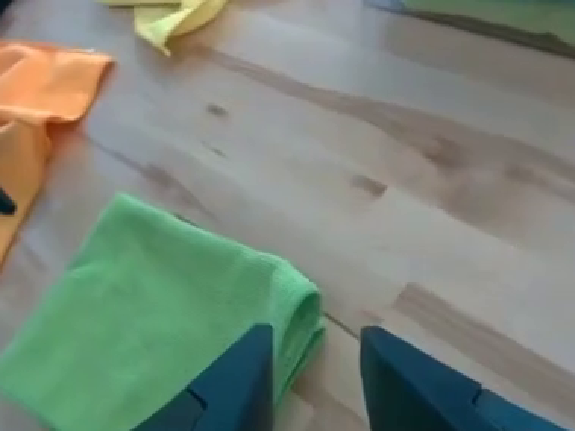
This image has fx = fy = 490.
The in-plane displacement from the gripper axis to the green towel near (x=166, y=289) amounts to 84 millimeters to the left and 70 millimeters down.
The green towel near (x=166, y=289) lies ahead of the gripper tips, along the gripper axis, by 191 millimeters.
